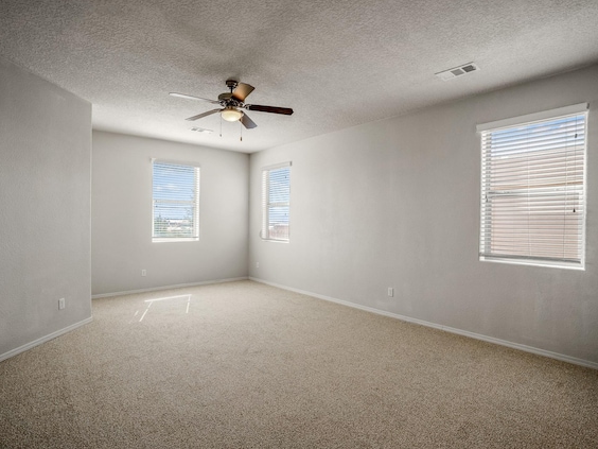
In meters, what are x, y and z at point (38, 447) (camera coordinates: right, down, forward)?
(-1.44, 1.23, 1.84)

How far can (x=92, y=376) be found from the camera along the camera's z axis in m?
2.72

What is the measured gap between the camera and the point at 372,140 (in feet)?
15.8

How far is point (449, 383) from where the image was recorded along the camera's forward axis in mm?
2696

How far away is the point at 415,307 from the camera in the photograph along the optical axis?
4.31m

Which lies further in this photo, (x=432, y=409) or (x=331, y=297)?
(x=331, y=297)

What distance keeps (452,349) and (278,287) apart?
139 inches

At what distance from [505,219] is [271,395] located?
2.96 metres

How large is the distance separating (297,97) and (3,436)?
371 centimetres

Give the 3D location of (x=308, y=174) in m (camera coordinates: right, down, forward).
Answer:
(0.15, -0.86, 5.83)

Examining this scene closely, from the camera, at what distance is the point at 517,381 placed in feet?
9.05

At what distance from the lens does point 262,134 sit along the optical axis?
549 cm

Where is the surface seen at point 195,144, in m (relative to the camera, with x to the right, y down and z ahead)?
(-1.96, -1.50, 6.31)

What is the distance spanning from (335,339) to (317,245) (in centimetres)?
218

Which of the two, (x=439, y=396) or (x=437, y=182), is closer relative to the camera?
(x=439, y=396)

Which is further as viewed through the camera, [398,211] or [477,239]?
[398,211]

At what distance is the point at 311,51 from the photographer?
2.80 meters

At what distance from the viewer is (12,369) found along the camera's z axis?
279 cm

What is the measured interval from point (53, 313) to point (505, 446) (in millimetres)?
4195

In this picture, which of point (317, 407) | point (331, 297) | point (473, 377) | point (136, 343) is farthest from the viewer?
point (331, 297)

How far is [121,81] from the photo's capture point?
340 centimetres

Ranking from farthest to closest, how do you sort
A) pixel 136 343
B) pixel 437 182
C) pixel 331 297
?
pixel 331 297 > pixel 437 182 > pixel 136 343

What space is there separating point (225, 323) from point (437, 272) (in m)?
2.66
